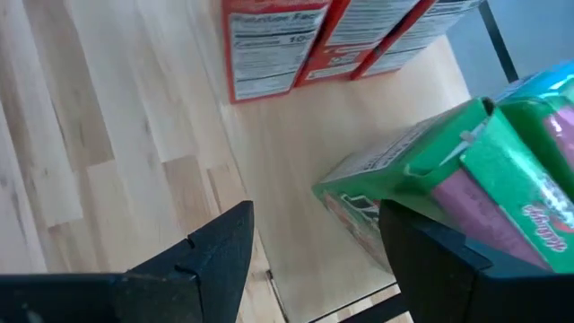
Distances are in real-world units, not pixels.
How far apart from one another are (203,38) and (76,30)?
0.229m

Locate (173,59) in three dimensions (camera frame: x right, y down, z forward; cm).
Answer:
(-14.1, -12.1, 34.2)

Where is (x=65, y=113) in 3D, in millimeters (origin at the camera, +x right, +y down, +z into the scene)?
(-247, -52, 311)

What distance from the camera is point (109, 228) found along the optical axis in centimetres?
30.5

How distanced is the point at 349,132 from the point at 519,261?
0.512ft

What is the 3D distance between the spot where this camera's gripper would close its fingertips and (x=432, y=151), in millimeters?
44

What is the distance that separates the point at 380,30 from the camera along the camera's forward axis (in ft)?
0.481

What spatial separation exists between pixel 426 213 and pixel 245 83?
11.8 cm

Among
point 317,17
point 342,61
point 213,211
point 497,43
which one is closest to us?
point 317,17

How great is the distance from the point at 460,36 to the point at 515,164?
1.689 meters

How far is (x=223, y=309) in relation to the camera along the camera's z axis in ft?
0.245

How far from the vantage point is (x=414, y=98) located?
224 millimetres

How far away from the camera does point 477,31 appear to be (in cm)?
146.8

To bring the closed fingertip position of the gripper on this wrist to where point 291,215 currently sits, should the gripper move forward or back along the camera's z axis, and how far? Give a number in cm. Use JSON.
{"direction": "forward", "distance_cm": 8.6}

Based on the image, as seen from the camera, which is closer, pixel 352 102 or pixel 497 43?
pixel 352 102

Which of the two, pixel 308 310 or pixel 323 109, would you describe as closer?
pixel 308 310

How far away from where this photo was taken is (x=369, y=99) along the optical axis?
0.217 meters

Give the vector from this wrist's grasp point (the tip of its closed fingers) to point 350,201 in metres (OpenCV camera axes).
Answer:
(0.019, 0.002, 0.038)

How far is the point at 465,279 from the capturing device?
0.060 meters

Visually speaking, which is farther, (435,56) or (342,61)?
(435,56)

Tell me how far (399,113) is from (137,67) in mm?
292

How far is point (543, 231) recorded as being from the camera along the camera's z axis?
0.272ft

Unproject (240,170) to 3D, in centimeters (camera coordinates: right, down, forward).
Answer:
(-3.4, 0.6, 19.4)

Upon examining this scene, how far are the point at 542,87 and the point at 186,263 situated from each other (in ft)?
0.422

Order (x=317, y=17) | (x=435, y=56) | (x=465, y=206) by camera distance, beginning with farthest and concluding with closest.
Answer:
(x=435, y=56) → (x=317, y=17) → (x=465, y=206)

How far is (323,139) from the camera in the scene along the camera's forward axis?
0.207 meters

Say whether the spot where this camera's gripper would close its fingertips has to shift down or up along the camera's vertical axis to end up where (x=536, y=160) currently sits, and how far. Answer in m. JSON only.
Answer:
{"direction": "up", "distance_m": 0.019}
